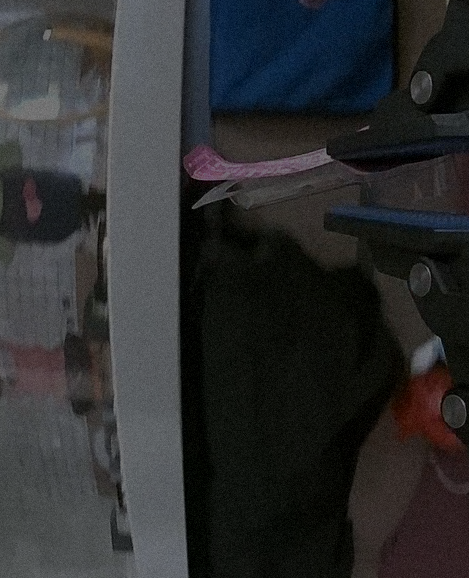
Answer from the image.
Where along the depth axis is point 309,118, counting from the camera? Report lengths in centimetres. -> I'd estimate 33.3 cm.
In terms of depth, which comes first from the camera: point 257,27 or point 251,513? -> That's point 257,27.
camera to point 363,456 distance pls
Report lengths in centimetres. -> 43.3 cm from the camera.
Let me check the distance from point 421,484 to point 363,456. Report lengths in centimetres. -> It's about 11.5 cm.
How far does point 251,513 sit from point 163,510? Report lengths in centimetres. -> Best guess: 8.6 cm.
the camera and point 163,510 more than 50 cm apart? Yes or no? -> no
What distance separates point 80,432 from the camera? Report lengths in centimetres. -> The depth is 97.3 cm.
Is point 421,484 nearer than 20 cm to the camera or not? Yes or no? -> no
